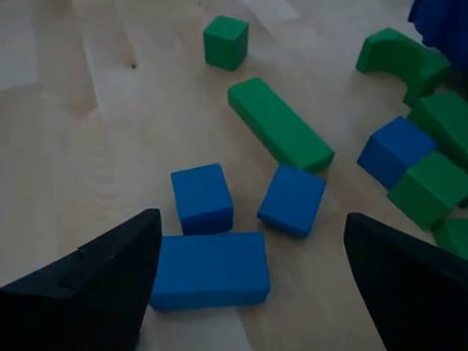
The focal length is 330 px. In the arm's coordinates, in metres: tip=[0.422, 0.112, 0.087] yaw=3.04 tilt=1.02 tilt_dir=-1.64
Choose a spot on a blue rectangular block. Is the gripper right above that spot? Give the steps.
Blue rectangular block: at (213, 269)
Where the gripper would land: (249, 283)
Error right in the picture: about -0.017 m
Error up in the picture: about 0.006 m
Picture right, in the arm's axes = (cos(yaw), sin(yaw)) = (cos(3.04), sin(3.04)) = (-0.995, 0.101)
Picture up, in the arm's axes = (-sin(yaw), cos(yaw)) = (-0.101, -0.995)
Move = error right * picture right + error up * picture up = -0.017 * (-0.995, 0.101) + 0.006 * (-0.101, -0.995) = (0.016, -0.008) m
Target = tip + move = (0.422, 0.112) + (0.016, -0.008) = (0.438, 0.104) m
Distance to move = sqrt(0.016^2 + (-0.008)^2) = 0.018 m
Lined up (within 0.02 m)? 0.018 < 0.02, so yes
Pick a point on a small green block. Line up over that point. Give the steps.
Small green block: at (433, 187)
Where the gripper would land: (249, 283)
Error right in the picture: about 0.106 m
Error up in the picture: about 0.054 m
Picture right, in the arm's axes = (cos(yaw), sin(yaw)) = (cos(3.04), sin(3.04)) = (-0.995, 0.101)
Picture up, in the arm's axes = (-sin(yaw), cos(yaw)) = (-0.101, -0.995)
Move = error right * picture right + error up * picture up = 0.106 * (-0.995, 0.101) + 0.054 * (-0.101, -0.995) = (-0.111, -0.043) m
Target = tip + move = (0.422, 0.112) + (-0.111, -0.043) = (0.311, 0.069) m
Distance to move = sqrt((-0.111)^2 + (-0.043)^2) = 0.119 m
Lined up to begin with (within 0.02 m)? 0.119 >= 0.02, so no
